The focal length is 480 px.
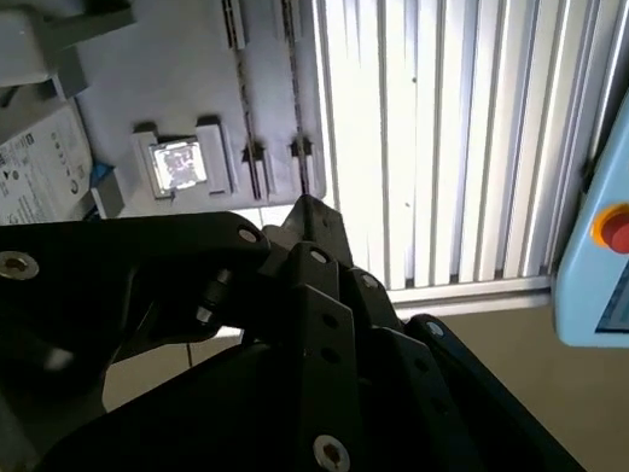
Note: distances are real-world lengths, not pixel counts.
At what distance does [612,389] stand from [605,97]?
0.33 metres

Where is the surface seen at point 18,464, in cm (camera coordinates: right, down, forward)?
(-4.3, 3.3, 6.6)

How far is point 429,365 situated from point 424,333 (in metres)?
0.02

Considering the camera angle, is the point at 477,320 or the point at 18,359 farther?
the point at 477,320

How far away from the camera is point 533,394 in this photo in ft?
1.70

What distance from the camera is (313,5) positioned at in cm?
31.4

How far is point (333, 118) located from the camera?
0.35 m

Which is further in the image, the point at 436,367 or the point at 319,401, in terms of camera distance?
the point at 436,367

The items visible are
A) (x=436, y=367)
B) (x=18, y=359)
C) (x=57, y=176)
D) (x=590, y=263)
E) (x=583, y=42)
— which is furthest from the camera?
(x=590, y=263)

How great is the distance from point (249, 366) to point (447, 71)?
30.9 cm

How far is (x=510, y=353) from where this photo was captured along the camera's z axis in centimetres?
48.6

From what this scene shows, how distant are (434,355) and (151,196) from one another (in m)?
0.30

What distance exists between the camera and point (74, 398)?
2.86 inches

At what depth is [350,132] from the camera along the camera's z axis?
1.174 feet

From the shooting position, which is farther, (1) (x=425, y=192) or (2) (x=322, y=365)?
(1) (x=425, y=192)

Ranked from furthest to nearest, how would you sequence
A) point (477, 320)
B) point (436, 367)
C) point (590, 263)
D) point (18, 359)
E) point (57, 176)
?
point (477, 320)
point (590, 263)
point (57, 176)
point (436, 367)
point (18, 359)

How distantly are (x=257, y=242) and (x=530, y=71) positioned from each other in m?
0.31

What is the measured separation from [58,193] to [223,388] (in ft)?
0.89

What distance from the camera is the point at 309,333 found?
0.09 m

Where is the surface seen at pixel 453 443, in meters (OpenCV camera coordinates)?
(0.021, 0.032, 0.074)

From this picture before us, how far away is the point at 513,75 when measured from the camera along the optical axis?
13.53 inches

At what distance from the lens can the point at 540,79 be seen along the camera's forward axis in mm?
346

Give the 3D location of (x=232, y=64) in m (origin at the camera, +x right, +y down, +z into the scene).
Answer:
(-0.056, -0.116, 0.322)
